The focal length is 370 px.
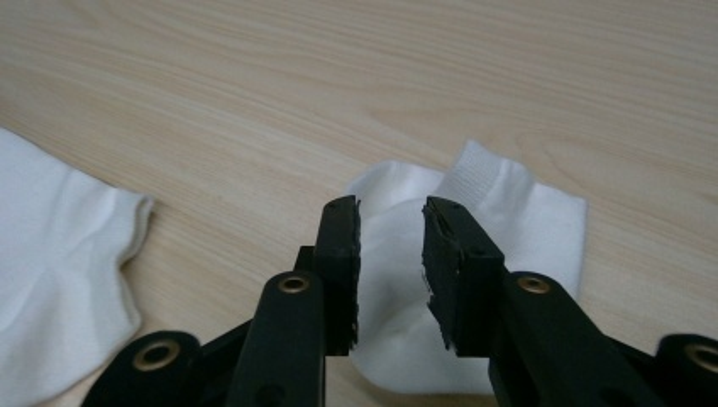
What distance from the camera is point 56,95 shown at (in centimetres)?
21.1

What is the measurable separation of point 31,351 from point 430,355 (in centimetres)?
14.7

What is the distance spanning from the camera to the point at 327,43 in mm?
231

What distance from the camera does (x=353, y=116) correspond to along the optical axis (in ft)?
0.647

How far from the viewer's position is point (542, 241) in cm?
13.2

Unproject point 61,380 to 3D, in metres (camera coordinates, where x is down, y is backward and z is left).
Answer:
(0.063, -0.130, 0.105)

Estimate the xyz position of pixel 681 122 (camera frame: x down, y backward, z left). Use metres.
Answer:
(-0.042, -0.190, -0.169)

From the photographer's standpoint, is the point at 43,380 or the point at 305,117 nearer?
the point at 43,380

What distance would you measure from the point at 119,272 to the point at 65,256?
0.080 feet

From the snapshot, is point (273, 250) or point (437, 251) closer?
point (437, 251)

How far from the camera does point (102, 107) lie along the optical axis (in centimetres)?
20.5

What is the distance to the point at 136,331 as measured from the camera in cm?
13.9

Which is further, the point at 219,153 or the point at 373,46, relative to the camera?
the point at 373,46

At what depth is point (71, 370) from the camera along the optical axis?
0.428ft

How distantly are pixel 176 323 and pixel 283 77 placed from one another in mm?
144

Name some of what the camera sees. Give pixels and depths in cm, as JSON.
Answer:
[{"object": "flat sock", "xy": [58, 272], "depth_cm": 14.7}]

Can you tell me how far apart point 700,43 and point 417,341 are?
0.886 ft

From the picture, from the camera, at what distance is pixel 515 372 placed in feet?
0.211
